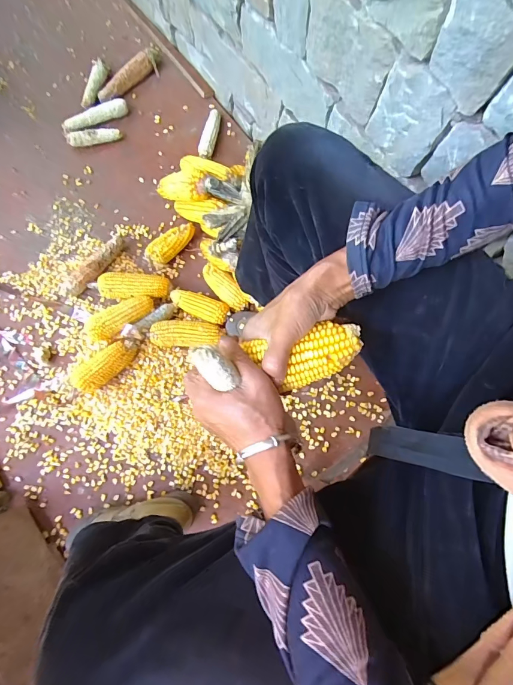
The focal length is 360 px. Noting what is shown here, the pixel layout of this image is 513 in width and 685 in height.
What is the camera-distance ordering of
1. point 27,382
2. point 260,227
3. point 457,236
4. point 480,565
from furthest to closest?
1. point 27,382
2. point 260,227
3. point 457,236
4. point 480,565

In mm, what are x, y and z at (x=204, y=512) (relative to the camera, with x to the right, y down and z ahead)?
(-103, 338, 721)

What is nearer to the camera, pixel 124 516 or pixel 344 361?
pixel 344 361

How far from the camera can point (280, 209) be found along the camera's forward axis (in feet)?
1.24

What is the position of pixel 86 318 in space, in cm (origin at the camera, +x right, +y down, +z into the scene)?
(-38.5, -5.5, 82.4)

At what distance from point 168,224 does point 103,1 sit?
759 millimetres

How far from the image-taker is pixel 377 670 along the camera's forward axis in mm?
236

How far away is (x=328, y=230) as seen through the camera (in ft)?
1.21

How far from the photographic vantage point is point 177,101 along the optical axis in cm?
99.2

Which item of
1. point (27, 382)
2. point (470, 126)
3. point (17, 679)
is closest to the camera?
point (470, 126)

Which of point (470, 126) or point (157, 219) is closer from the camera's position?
point (470, 126)

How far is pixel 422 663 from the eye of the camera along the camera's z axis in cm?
28.4

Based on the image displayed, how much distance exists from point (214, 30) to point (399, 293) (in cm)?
83.3

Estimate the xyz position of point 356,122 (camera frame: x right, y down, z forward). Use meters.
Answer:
(0.175, -0.386, 0.636)

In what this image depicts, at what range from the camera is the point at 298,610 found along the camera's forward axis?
10.02 inches

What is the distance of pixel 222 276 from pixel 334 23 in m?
0.47

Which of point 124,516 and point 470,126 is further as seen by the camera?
point 124,516

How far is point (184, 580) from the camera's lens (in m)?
0.29

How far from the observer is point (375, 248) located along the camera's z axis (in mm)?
322

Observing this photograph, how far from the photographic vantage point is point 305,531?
0.27 m

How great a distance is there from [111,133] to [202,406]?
0.90 metres

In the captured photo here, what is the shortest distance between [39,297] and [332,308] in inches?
28.97

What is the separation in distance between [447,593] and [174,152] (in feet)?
3.33
